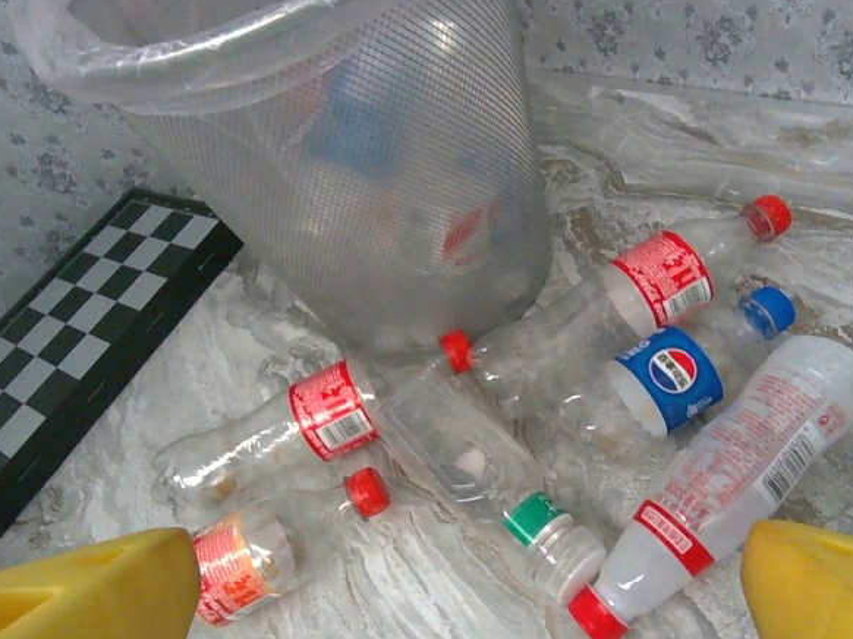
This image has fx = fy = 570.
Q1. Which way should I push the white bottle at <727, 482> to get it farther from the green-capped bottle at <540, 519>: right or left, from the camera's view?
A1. Right

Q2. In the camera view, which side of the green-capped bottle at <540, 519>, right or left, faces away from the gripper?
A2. Right

